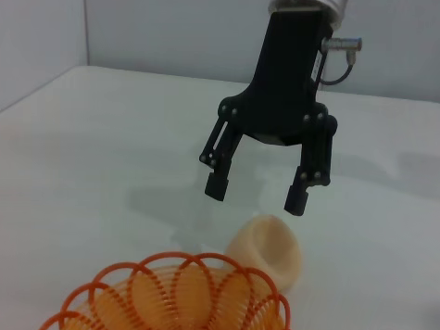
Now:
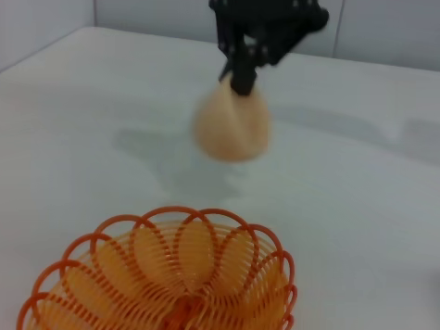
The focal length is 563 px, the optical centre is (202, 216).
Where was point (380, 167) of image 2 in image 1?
[371, 200]
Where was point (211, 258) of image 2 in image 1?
[208, 301]
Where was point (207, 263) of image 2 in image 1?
[205, 307]
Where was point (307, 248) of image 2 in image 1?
[302, 286]
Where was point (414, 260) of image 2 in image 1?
[408, 295]
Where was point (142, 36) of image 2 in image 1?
[134, 74]
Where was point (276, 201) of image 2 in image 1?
hidden
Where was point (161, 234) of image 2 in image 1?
[158, 280]
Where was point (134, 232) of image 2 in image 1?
[132, 279]
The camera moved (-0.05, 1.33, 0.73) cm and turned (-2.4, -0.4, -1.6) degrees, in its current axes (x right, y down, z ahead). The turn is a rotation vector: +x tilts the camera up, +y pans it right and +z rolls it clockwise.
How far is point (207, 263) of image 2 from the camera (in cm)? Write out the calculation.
Same point in image 1: (205, 307)
Lens distortion: small
With the camera's turn undone = (205, 307) rotated by (2.4, 0.4, 1.6) degrees = (207, 283)
Parallax in y = 283 - 263 = 20 px
Pixels from centre = 283 - 216 = 67 px
Depth = (focal length * move down - pixels from centre * move ahead) / parallax = (563 * 1.33 - 67 * 0.73) / 20 = (748.79 - 48.91) / 20 = 699.88 / 20 = 35.0 cm
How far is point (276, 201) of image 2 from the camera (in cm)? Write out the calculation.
Same point in image 1: hidden, so can't triangulate
Estimated depth: about 49.2 cm
